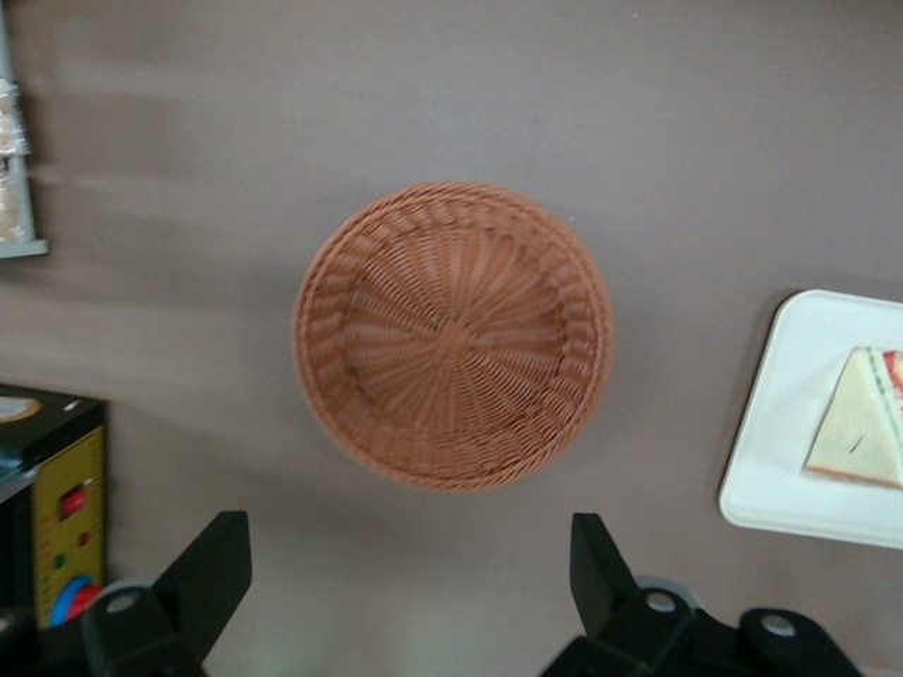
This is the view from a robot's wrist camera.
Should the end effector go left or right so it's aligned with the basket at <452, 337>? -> right
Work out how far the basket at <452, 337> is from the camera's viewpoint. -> roughly 545 mm
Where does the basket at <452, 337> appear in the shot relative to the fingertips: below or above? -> above
